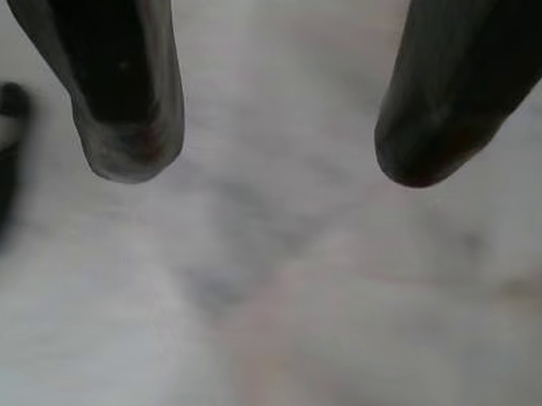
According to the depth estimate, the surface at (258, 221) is 58.0 cm from the camera.
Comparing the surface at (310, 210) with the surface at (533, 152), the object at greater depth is the surface at (533, 152).
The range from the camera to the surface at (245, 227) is 57.3 cm.
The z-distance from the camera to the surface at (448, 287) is 69.6 cm.
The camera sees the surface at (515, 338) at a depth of 71.9 cm.
